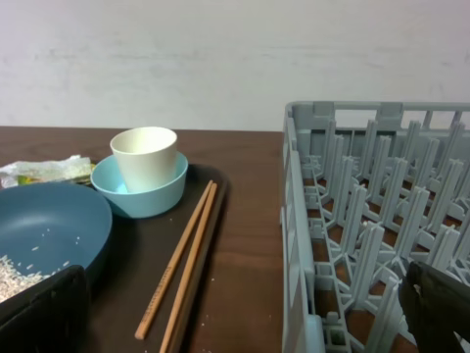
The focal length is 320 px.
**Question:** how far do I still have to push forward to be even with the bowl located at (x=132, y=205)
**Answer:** Around 24.6 centimeters

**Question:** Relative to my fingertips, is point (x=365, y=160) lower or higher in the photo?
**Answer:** Higher

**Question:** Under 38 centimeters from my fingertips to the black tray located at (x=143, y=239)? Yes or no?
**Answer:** Yes

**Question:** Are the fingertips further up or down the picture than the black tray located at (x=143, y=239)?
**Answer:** Down

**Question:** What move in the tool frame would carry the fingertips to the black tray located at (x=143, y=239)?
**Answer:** Left 10.9 centimeters, then down 14.1 centimeters, then forward 21.9 centimeters

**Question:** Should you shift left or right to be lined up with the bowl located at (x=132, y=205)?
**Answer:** Left

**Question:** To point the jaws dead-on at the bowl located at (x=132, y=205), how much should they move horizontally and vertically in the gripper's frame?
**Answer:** Left 12.6 centimeters, then down 11.3 centimeters

